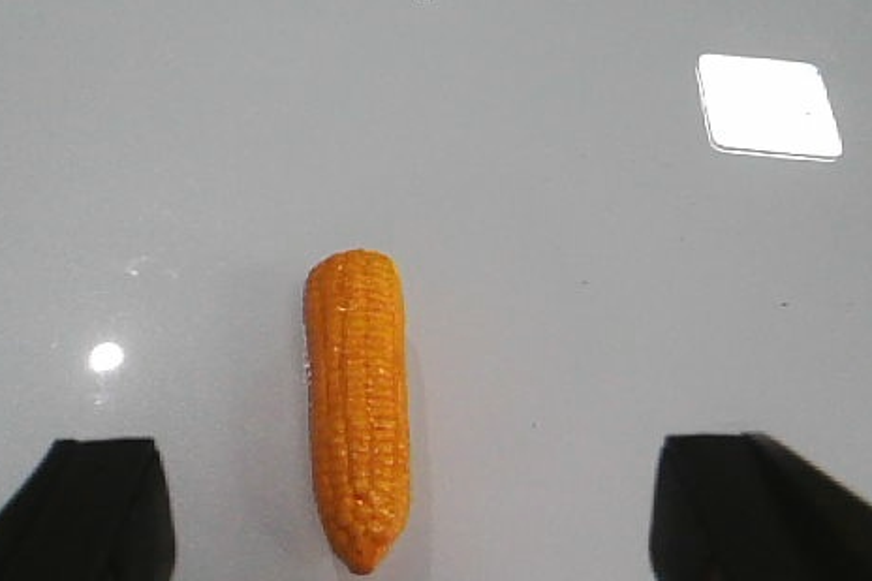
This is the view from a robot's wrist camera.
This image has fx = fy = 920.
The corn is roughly four centimetres across.
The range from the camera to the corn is thirty-eight centimetres.
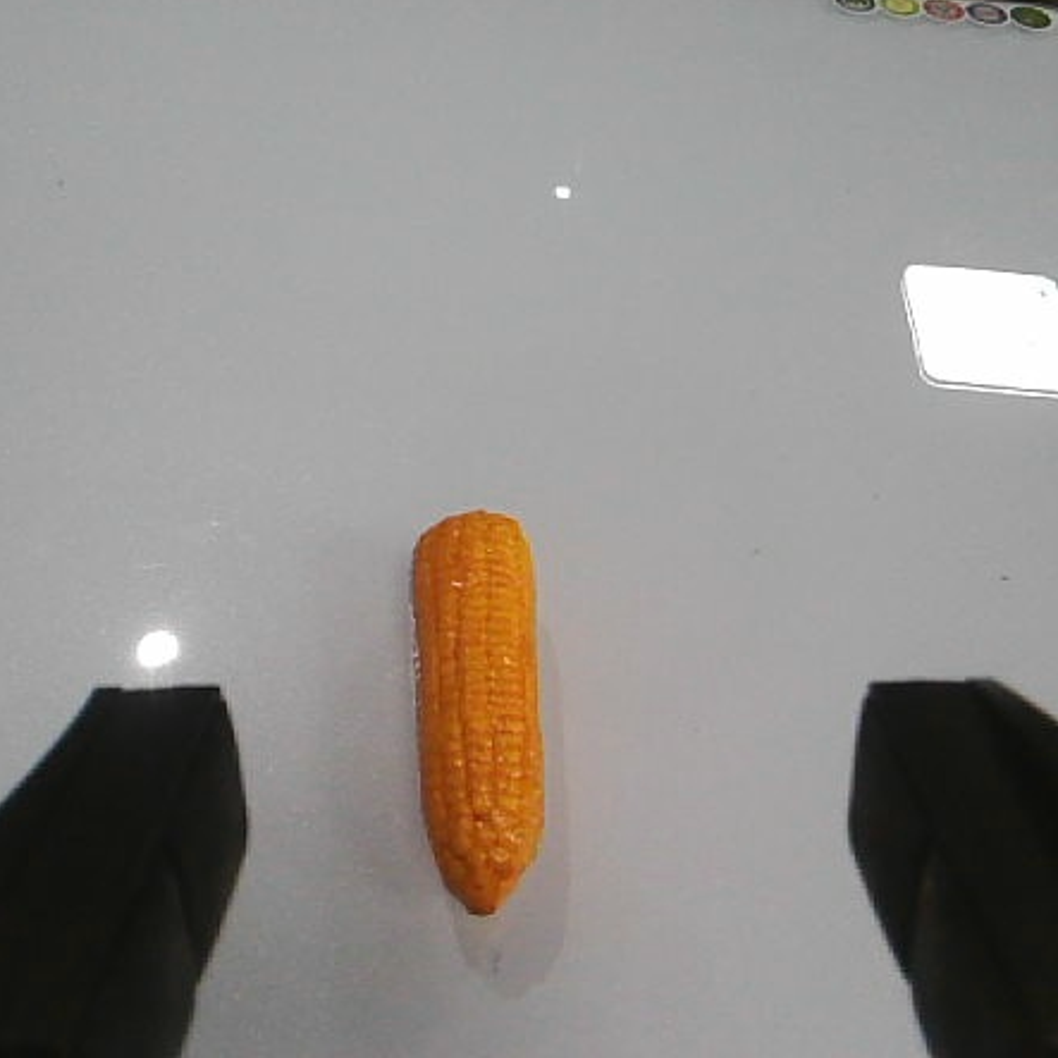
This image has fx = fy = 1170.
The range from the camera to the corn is forty centimetres.
